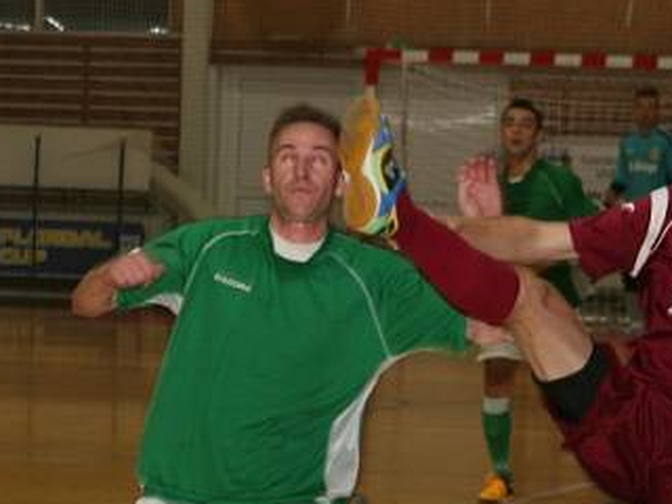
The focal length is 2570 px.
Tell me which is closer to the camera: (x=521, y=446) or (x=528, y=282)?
(x=528, y=282)

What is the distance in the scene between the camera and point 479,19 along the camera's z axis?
27.5 metres

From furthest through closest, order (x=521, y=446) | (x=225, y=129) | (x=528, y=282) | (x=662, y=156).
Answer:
(x=225, y=129), (x=662, y=156), (x=521, y=446), (x=528, y=282)

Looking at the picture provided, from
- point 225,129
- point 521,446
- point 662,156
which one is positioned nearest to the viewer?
point 521,446

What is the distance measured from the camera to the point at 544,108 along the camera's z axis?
26251mm

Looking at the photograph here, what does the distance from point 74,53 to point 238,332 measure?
23.7 metres

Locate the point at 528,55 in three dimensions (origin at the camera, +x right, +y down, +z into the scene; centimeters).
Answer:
(177, -180, 2386)

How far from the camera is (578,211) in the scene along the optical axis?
1253 centimetres

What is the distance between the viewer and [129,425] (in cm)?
1524

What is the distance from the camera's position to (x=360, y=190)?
525cm

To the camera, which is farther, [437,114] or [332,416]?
[437,114]

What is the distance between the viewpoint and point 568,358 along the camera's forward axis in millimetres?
5383

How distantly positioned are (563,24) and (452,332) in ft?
72.0

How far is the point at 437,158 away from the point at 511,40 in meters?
1.96

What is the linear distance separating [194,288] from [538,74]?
21092 mm

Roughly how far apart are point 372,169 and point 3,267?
22970mm

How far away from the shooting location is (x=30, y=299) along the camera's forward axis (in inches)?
1085

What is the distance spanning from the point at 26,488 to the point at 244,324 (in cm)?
708

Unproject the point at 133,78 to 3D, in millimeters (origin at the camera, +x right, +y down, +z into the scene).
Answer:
(-2255, -1927, 28656)

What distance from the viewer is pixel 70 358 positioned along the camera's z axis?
66.4 ft

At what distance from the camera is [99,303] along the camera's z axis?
17.3 ft

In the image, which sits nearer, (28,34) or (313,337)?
(313,337)

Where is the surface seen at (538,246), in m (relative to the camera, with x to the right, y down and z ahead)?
(0.46, -0.01, 5.86)
